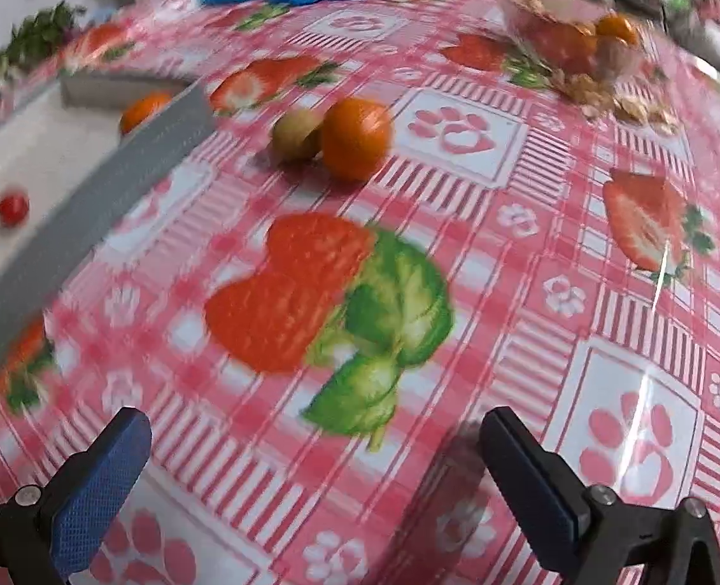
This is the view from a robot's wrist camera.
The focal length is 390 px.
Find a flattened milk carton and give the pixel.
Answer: Not in view
Find the distance between the spot at 209,246 and the desk at pixel 642,260.
Answer: 0.199 m
Point to a greenish-brown fruit, then give the depth in m.
Answer: 296,136, 0.168 m
